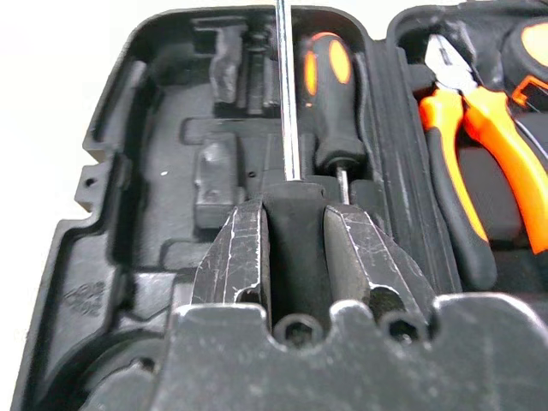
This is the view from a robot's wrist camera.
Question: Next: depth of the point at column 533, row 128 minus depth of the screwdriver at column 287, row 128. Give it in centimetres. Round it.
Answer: It's 6 centimeters farther away.

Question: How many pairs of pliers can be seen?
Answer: There is one pair of pliers.

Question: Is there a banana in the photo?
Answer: No, there isn't.

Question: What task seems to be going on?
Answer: Handling tools at a toolbox

